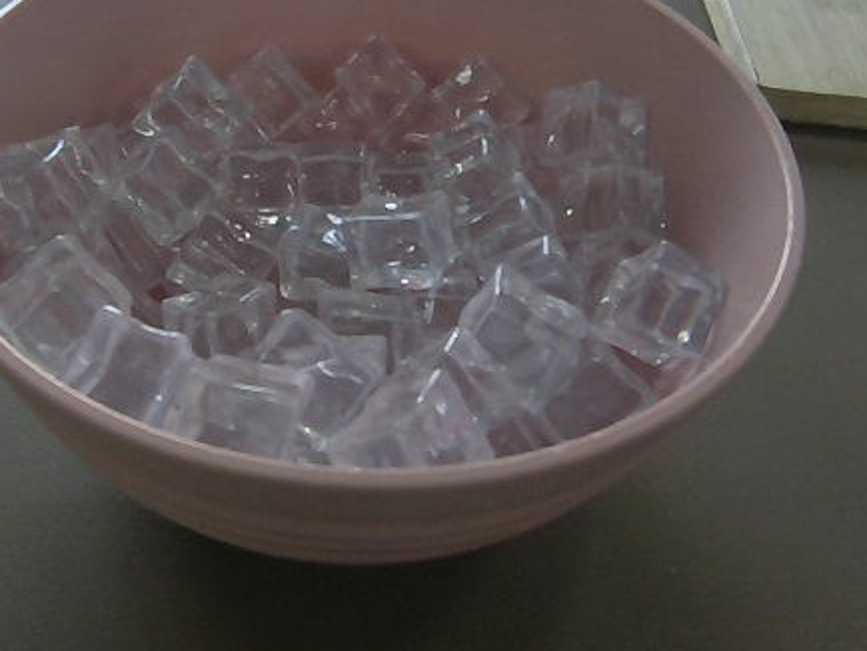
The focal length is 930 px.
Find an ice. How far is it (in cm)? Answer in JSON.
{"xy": [662, 300], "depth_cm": 22.3}
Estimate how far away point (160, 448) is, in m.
0.155
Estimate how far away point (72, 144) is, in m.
0.250
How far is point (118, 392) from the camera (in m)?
0.190
